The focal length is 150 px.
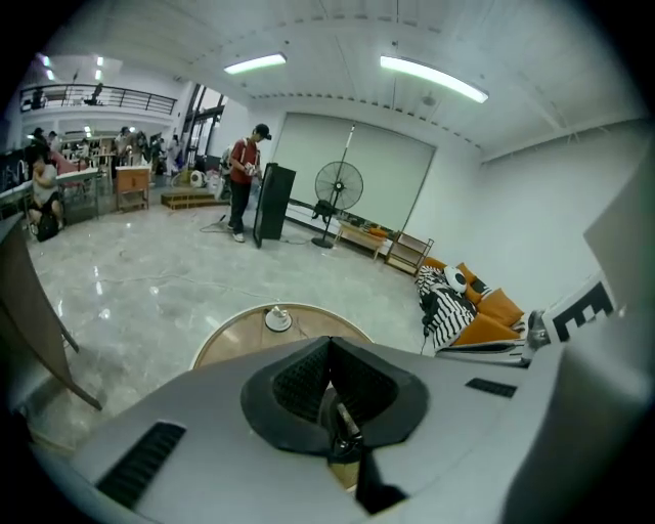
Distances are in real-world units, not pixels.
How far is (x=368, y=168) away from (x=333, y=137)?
1.03m

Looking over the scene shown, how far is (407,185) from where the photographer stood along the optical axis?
2.72m

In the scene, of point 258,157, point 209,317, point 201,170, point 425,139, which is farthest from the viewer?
point 201,170

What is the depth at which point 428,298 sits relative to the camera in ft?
5.70

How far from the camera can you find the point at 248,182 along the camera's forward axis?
1.78 metres

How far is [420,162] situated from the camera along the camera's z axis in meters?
2.48

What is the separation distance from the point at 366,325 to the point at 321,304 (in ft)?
1.41

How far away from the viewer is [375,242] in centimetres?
263.8

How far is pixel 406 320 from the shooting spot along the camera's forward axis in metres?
1.46

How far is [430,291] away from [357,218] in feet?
6.89

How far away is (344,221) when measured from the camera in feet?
9.85

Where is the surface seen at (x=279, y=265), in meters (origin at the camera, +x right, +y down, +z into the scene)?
(-0.527, 0.050, 1.652)

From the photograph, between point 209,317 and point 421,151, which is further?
point 421,151

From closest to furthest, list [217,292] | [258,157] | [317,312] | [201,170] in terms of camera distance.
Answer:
[317,312]
[217,292]
[258,157]
[201,170]

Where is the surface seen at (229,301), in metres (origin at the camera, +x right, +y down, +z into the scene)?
(-0.715, 0.295, 0.998)

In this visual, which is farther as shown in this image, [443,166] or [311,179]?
[311,179]

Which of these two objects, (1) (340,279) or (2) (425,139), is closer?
(1) (340,279)

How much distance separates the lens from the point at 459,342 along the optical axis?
3.272 ft

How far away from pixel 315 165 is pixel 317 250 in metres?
2.05

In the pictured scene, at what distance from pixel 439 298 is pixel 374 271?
104.9 cm

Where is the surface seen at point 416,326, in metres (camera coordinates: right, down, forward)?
(0.911, 0.685, 1.404)

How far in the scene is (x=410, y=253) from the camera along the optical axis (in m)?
2.92

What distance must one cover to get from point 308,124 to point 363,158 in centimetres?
149.3
